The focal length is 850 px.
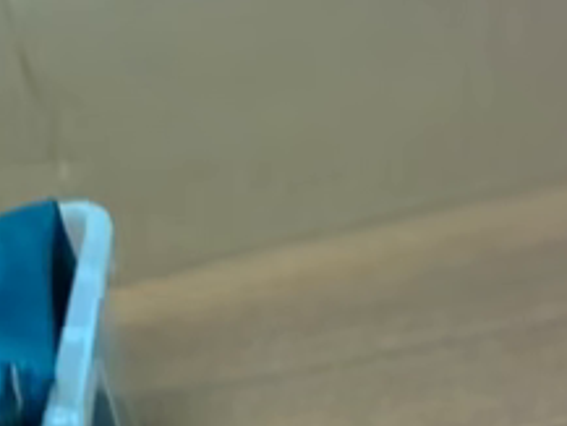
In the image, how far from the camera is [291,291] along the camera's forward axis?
1.874ft

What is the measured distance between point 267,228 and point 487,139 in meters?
0.162

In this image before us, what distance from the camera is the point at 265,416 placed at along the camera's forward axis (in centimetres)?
44.6

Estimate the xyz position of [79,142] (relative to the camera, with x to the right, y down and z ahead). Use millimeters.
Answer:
(-147, -52, 605)

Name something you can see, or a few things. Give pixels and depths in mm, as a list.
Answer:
- brown cardboard wall (35, 6): 568 mm

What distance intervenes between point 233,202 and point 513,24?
216 millimetres

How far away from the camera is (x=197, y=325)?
21.68 inches

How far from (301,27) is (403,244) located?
6.31 inches

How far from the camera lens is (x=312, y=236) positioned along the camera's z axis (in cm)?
64.2

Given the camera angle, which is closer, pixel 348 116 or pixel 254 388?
pixel 254 388

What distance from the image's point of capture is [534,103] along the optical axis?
641 millimetres

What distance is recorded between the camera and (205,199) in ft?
2.079

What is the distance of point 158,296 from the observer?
60.3 centimetres

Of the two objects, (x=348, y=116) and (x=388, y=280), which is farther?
(x=348, y=116)

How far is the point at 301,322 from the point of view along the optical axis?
529mm

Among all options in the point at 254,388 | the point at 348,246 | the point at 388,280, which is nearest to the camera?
the point at 254,388

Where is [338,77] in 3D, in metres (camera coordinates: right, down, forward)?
(0.033, -0.092, 0.616)

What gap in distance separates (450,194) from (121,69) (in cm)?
25.3
